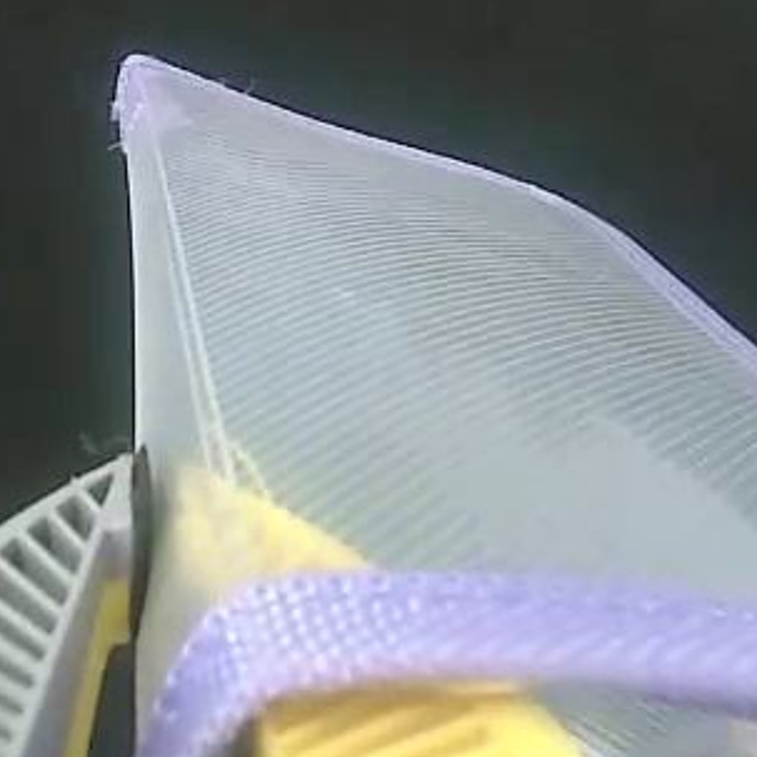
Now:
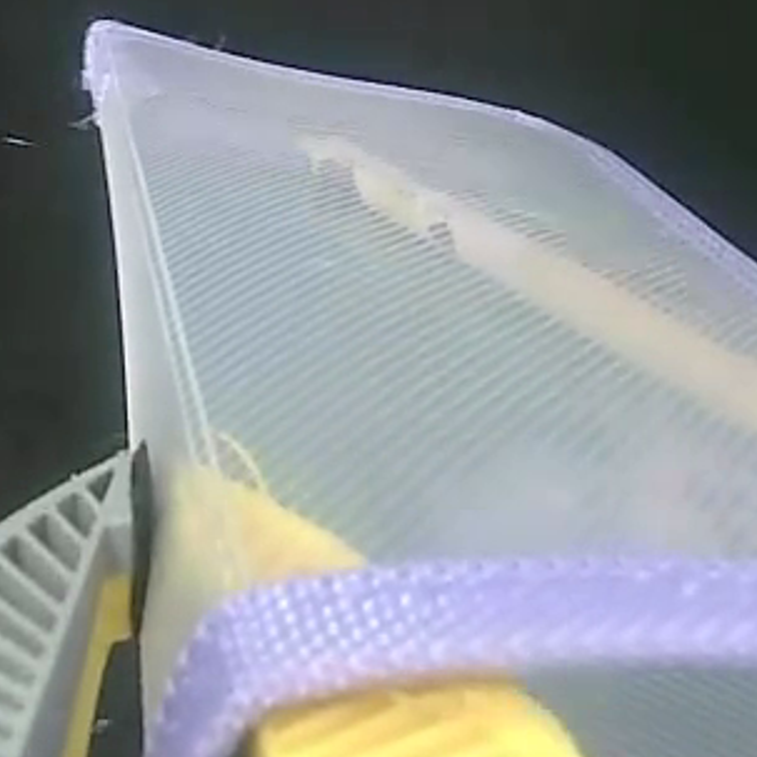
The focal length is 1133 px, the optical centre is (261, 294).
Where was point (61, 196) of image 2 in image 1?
hidden
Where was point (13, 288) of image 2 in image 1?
hidden
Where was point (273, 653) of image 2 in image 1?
moved
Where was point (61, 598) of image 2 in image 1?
on the gripper
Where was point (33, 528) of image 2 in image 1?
on the gripper
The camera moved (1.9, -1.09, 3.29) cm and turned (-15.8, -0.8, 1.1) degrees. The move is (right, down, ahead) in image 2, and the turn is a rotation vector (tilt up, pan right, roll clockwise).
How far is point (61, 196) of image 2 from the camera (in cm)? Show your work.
Match in image 1: hidden, so can't triangulate
Depth by eye ≈ 27.6 cm
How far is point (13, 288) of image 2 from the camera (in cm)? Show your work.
Match in image 1: hidden, so can't triangulate
Depth by eye ≈ 27.3 cm
